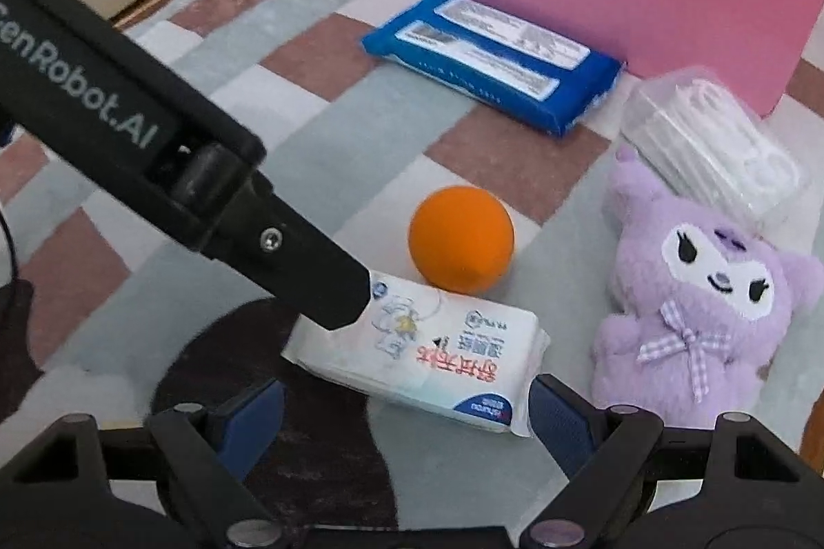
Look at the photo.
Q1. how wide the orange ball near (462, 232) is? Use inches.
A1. I'd estimate 1.6 inches.

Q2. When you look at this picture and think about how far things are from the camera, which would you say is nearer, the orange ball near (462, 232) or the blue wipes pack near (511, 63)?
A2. Looks like the orange ball.

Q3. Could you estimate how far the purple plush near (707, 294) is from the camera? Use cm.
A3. Maybe 15.2 centimetres.

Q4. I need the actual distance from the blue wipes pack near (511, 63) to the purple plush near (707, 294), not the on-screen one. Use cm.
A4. That's roughly 15.8 centimetres.

